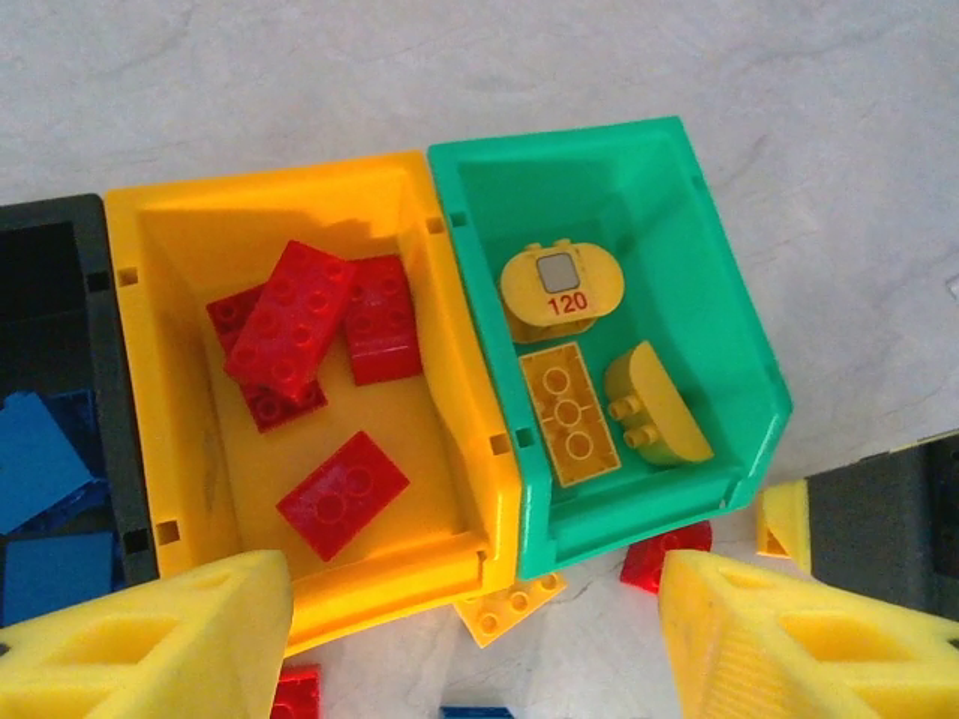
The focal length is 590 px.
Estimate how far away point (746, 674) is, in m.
0.066
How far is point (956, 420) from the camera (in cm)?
35.1
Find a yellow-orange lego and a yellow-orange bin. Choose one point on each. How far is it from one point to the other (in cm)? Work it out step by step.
Yellow-orange lego: pixel (567, 408), depth ≈ 28.5 cm
Yellow-orange bin: pixel (191, 243), depth ≈ 23.4 cm
Offset across the image ≈ 17.3 cm
Depth offset = 28.5 - 23.4 = 5.1 cm
Distance = sqrt(offset across the image^2 + depth offset^2) = sqrt(17.3^2 + 5.1^2) = 18.0 cm
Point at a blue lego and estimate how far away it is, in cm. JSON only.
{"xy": [51, 572], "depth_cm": 22.9}
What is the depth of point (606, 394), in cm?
30.5
